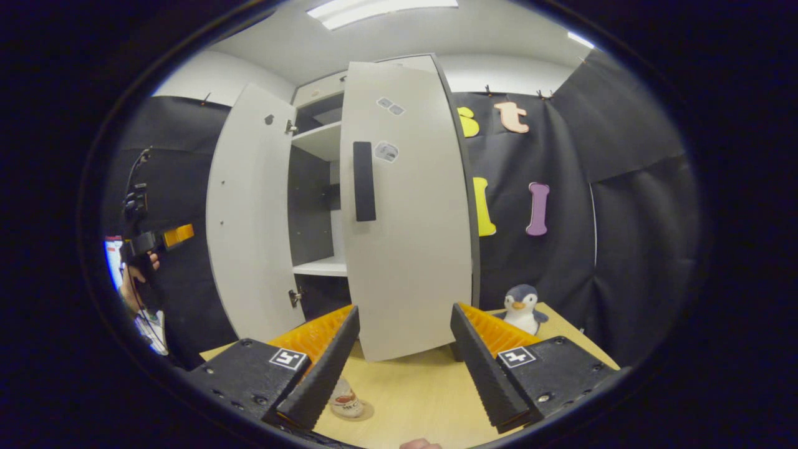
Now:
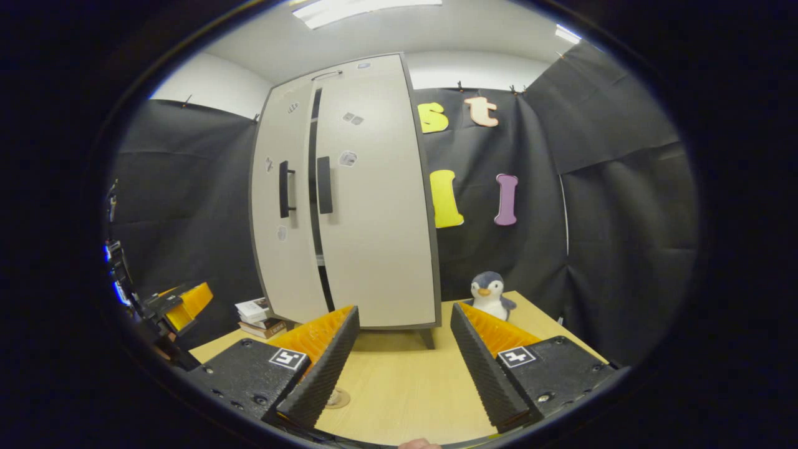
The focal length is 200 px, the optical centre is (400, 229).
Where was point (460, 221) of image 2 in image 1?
[492, 230]
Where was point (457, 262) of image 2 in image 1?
[488, 273]
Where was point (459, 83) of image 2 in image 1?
[487, 88]
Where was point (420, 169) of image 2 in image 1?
[462, 172]
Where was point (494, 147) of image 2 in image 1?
[526, 154]
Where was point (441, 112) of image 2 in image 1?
[471, 117]
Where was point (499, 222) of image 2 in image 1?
[530, 232]
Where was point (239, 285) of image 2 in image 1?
hidden
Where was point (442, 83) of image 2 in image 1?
[470, 87]
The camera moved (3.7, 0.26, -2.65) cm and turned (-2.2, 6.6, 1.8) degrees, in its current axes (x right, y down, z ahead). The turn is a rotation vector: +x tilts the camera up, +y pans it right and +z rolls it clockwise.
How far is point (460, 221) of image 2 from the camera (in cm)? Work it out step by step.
Same point in image 1: (492, 230)
Lens distortion: small
Without the rotation = (492, 230) rotated by (2.2, -6.6, -1.8) degrees = (465, 220)
Shift in x = 465 - 460 = 5 px, too small to triangulate
Depth ≈ 91.6 cm
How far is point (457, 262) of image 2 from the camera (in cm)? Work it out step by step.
Same point in image 1: (488, 273)
Lens distortion: too large to triangulate
Depth ≈ 97.0 cm
